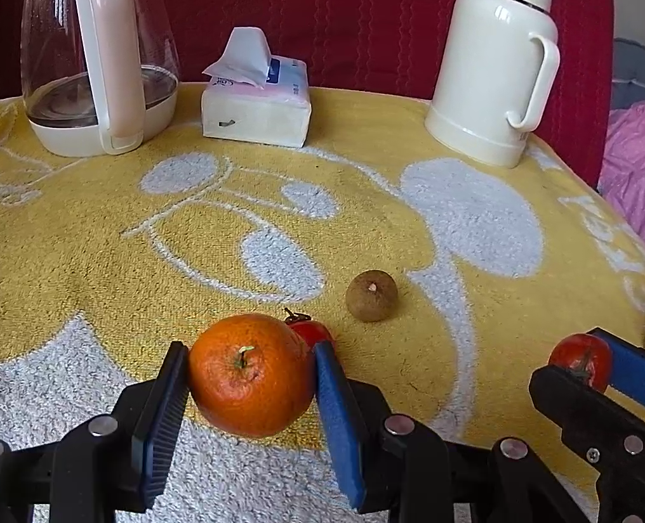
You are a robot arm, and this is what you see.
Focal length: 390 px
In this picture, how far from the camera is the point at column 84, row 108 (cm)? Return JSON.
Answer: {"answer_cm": 25.2}
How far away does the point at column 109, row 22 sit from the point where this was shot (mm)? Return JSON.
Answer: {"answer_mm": 177}
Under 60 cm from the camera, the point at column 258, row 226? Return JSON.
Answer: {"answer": true}
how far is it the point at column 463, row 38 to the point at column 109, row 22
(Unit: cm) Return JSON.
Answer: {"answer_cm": 33.0}
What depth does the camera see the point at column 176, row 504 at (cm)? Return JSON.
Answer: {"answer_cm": 11.9}
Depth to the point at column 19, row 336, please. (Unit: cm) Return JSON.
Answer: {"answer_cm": 14.9}
